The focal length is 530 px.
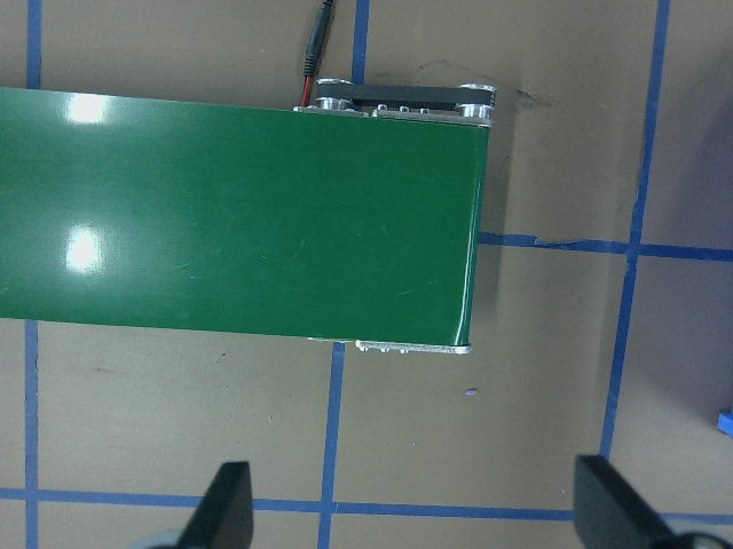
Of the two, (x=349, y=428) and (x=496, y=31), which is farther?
(x=349, y=428)

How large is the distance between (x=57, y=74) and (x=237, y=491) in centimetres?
39.1

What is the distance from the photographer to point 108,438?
0.434m

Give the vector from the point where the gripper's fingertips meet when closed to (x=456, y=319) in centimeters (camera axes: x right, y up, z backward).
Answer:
(4.7, 2.6, -20.7)

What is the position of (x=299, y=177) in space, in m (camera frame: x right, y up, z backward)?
(-0.049, 0.061, -0.348)

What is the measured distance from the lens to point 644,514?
0.371ft

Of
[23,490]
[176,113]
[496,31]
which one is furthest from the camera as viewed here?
[23,490]

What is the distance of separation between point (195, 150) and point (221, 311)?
10.7cm

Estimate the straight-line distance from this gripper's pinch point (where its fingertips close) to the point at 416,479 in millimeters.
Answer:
319

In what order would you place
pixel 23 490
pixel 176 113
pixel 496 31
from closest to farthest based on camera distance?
pixel 176 113, pixel 496 31, pixel 23 490

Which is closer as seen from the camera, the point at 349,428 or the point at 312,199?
the point at 312,199

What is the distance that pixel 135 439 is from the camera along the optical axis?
436 mm

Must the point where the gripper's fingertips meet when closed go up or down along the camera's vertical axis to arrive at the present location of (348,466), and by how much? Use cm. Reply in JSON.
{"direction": "down", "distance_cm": 10.6}

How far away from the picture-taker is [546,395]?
17.77 inches

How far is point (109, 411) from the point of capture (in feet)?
1.416

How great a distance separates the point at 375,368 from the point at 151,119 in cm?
25.0

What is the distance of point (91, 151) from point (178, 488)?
11.06 inches

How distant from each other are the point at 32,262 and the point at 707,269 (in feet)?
1.685

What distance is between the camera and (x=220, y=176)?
345 millimetres

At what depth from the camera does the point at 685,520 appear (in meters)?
0.475

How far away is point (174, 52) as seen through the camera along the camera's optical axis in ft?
1.307

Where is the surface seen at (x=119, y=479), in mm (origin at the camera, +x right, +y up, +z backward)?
(-211, -174, -440)

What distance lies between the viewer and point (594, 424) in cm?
45.8

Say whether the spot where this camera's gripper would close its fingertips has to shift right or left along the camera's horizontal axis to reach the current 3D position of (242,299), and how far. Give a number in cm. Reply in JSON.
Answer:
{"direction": "left", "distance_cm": 9.9}

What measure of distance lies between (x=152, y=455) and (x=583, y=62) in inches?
18.61

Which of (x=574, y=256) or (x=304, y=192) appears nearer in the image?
(x=304, y=192)

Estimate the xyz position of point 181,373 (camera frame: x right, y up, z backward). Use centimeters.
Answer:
(-15.6, -8.4, -43.1)
